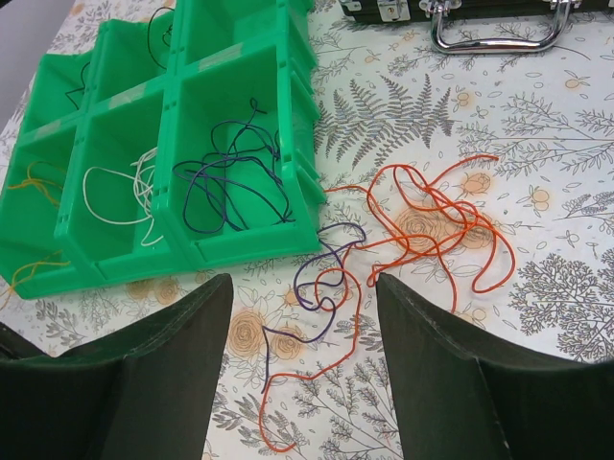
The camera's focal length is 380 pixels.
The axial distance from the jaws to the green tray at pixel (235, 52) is 0.26 meters.
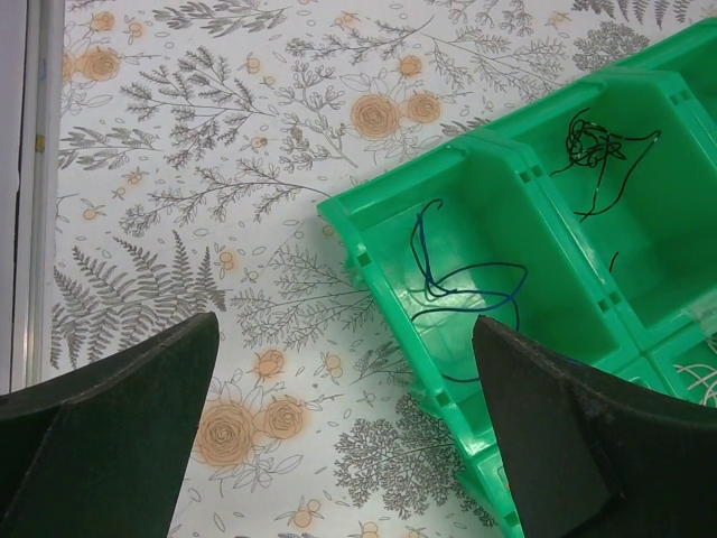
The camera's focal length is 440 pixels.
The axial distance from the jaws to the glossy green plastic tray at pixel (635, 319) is 0.06 meters.
